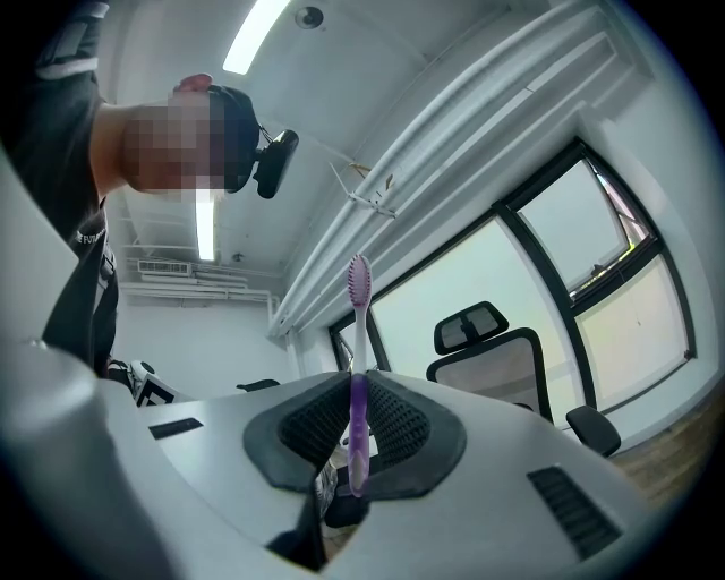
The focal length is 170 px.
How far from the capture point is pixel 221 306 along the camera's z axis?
2.651 meters

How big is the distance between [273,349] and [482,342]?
125.97 inches

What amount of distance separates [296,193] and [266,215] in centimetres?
57.8

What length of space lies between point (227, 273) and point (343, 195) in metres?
2.498

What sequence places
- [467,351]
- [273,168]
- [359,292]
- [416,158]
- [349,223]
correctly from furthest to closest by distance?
[349,223] → [416,158] → [467,351] → [273,168] → [359,292]

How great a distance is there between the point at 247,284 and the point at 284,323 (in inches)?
45.29

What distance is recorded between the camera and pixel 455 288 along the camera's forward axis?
4.506 ft

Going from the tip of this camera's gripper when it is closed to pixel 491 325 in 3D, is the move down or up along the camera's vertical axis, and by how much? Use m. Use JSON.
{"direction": "down", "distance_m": 0.119}

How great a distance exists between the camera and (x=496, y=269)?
1.117 m

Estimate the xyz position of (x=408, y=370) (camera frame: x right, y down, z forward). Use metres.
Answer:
(0.510, 0.874, 1.670)

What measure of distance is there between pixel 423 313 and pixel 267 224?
253.5 cm

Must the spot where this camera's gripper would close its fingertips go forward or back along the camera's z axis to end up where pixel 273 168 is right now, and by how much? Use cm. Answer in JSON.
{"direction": "forward", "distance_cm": 9.2}

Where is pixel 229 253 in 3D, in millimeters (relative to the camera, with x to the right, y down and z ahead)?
(-2303, -622, 2553)

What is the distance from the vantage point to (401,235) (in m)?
1.415

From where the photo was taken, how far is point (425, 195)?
1.156 meters

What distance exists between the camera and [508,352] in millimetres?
584

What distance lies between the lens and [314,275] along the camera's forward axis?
1796mm

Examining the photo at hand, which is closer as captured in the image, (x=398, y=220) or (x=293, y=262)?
(x=398, y=220)

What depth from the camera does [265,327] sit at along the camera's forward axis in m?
2.980

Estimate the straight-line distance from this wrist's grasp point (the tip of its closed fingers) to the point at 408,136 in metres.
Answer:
1.083

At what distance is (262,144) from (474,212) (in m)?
2.206

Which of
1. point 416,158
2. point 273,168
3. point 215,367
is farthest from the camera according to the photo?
point 215,367

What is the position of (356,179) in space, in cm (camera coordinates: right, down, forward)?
(-4.3, -120.2, 169.7)

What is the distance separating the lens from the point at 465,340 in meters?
0.747

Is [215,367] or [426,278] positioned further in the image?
[215,367]

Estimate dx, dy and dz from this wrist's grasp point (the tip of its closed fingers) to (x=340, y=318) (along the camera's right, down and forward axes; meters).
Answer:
(-0.293, 0.409, 2.443)

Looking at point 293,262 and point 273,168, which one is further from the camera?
point 293,262
